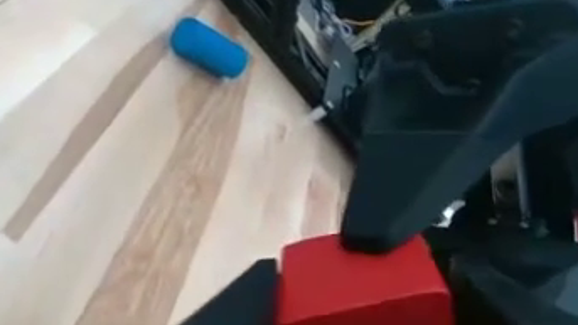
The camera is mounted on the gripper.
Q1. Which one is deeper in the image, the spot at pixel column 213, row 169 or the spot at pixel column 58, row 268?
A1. spot at pixel column 213, row 169

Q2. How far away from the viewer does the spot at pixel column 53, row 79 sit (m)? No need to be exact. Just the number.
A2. 0.33

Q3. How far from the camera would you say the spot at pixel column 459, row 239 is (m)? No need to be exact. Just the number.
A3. 0.17

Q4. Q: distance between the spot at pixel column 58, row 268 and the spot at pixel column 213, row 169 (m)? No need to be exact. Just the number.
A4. 0.16

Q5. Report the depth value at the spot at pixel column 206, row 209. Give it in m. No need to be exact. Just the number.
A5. 0.38

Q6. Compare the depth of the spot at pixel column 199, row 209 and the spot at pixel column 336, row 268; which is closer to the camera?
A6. spot at pixel column 336, row 268

